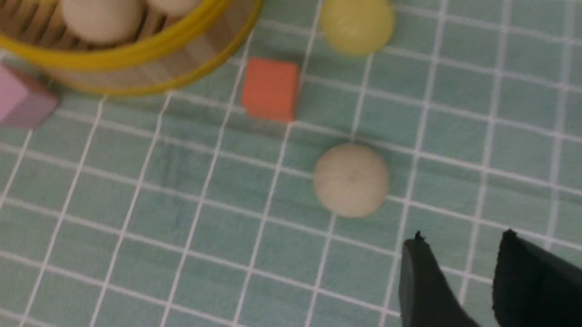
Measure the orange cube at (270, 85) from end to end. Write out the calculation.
True size ~ 4.2 cm
Opposite edges: (266, 118), (274, 61)
Apparent size = sqrt((274 - 266)**2 + (118 - 61)**2) = 58 px
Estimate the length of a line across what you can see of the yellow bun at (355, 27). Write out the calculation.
True size ~ 5.4 cm
Opposite edges: (321, 27), (394, 27)
Apparent size = 394 - 321 = 73 px
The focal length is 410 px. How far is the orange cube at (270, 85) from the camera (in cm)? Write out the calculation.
Distance = focal length * true size / apparent size = 410 * 4.2 / 58 = 29.7 cm
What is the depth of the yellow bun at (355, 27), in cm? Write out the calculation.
Distance = focal length * true size / apparent size = 410 * 5.4 / 73 = 30.3 cm
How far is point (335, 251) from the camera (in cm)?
29.4
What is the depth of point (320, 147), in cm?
31.2
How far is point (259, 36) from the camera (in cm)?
33.8
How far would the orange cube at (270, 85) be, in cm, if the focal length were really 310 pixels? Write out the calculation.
Distance = focal length * true size / apparent size = 310 * 4.2 / 58 = 22.4 cm
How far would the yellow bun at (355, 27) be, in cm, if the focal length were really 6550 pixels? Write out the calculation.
Distance = focal length * true size / apparent size = 6550 * 5.4 / 73 = 484.5 cm
